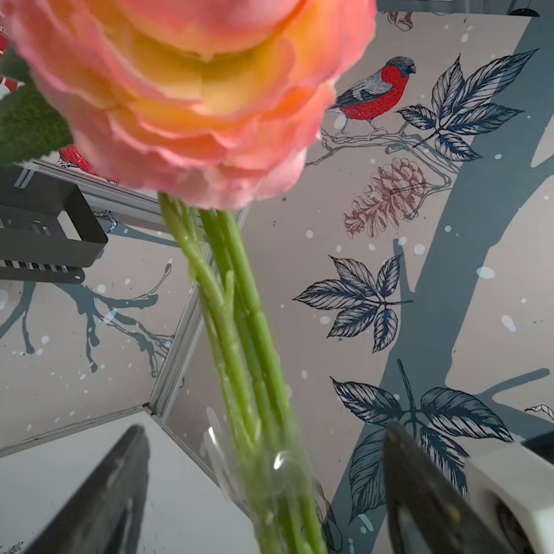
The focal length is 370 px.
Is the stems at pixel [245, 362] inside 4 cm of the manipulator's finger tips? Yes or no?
Yes.

